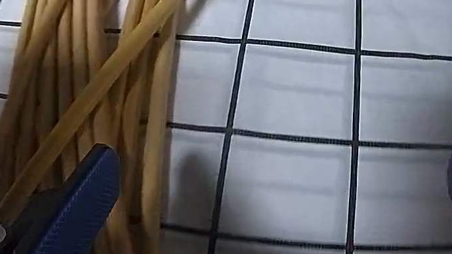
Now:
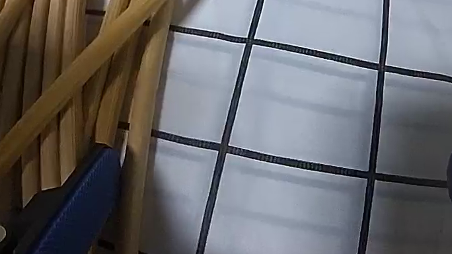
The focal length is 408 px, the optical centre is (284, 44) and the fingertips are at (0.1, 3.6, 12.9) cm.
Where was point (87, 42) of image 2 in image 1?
[108, 54]
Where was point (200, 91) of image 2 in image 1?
[206, 86]
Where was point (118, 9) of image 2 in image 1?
[132, 25]
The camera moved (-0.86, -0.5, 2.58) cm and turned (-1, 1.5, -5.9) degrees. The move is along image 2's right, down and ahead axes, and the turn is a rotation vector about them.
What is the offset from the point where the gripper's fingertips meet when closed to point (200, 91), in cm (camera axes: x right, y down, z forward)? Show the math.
Same point in image 1: (206, 86)
Lens distortion: small
Without the rotation = (206, 86) rotated by (1, -1.5, 5.9) degrees = (191, 70)
Parallax in y = 70 - 91 = -21 px
Pixels from centre = 70 - 44 = 26 px
Depth = (focal length * move down - pixels from centre * move ahead) / parallax = (408 * (-0.5) - 26 * 2.58) / (-21) = (-204 - 67.08) / (-21) = -271.08 / (-21) = 12.9 cm
Right of the camera = (x - centre x) * depth / focal length = (200 - 284) * 12.9 / 408 = -2.7 cm
Down from the camera = (y - centre y) * depth / focal length = (91 - 44) * 12.9 / 408 = 1.5 cm
Offset = (right, down, depth) - fingertips = (-2.7, 1.5, 12.9) - (0.1, 3.6, 12.9) = (-2.8, -2.1, 0.0) cm
Between the fingers? no
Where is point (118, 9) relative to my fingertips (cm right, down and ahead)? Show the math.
Same point in image 1: (132, 25)
Lens distortion: too large to triangulate
Depth by eye: about 13.7 cm
Right of the camera: about -5.9 cm
Down from the camera: about -1.3 cm
Offset = (right, down, depth) - fingertips = (-5.9, -1.3, 13.7) - (0.1, 3.6, 12.9) = (-6.0, -4.9, 0.8) cm
Between the fingers? no
